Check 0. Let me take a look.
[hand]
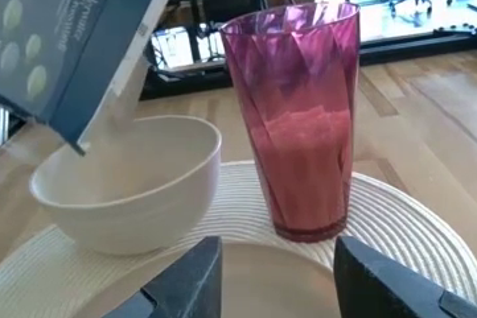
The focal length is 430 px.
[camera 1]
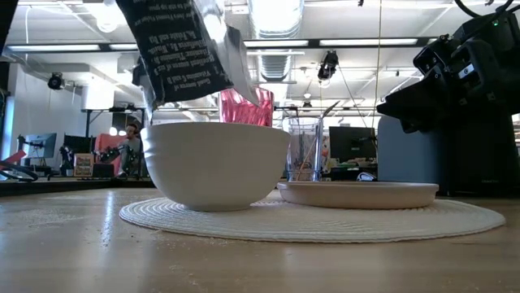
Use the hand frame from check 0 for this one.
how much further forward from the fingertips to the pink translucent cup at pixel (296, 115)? 6.6 in
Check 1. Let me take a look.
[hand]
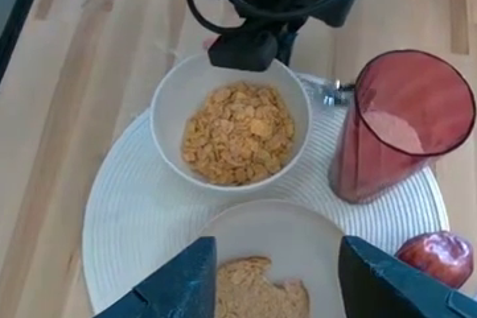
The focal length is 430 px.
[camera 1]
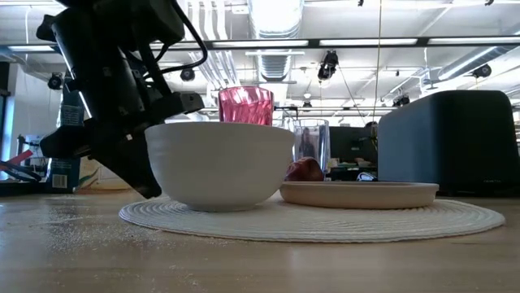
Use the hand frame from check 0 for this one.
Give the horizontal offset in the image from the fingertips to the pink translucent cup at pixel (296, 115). Right by 0.7 in
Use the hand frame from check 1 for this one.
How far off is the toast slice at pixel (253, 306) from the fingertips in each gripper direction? Left by 0.3 in; down by 7.4 in; forward by 9.4 in
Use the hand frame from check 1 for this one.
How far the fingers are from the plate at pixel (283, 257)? 12.6 in
